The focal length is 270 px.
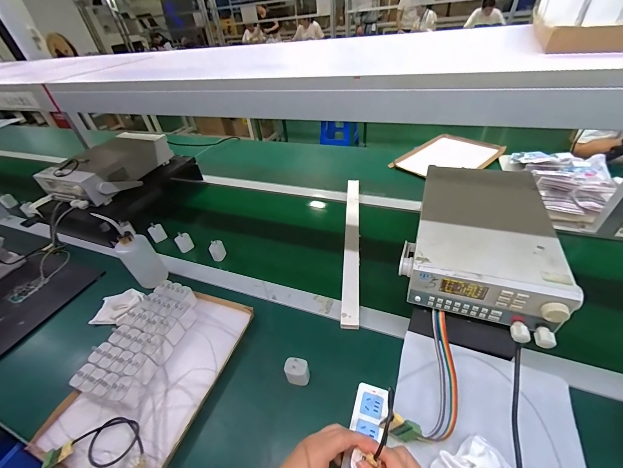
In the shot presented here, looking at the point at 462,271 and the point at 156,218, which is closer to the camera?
the point at 462,271

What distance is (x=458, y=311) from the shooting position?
0.456 metres

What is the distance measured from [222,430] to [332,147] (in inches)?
46.93

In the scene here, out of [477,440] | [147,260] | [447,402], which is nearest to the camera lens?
[477,440]

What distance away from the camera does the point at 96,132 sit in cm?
181.8

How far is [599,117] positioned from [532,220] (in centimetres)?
22.5

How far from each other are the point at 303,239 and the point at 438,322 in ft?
2.410

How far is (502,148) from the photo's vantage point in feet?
3.540

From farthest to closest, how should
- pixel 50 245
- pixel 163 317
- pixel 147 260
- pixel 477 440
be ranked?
pixel 50 245 > pixel 147 260 > pixel 163 317 > pixel 477 440

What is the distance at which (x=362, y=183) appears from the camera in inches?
53.30

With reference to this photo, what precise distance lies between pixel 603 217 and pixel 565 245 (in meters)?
0.120

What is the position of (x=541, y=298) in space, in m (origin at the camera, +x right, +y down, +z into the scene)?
(0.323, 0.090, 0.384)

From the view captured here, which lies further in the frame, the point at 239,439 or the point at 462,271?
the point at 239,439

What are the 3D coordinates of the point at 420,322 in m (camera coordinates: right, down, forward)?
(0.205, 0.166, 0.518)

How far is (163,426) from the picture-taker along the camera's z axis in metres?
0.531

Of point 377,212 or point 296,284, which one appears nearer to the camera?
point 296,284

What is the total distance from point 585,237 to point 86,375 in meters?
1.228

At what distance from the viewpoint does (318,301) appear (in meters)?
0.655

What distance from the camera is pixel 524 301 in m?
0.395

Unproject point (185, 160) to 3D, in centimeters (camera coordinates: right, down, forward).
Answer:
(-48.9, -28.6, 106.7)

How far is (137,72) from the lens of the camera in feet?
2.398

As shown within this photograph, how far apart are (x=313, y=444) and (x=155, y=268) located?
564mm

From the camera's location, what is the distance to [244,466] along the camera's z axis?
0.476 metres
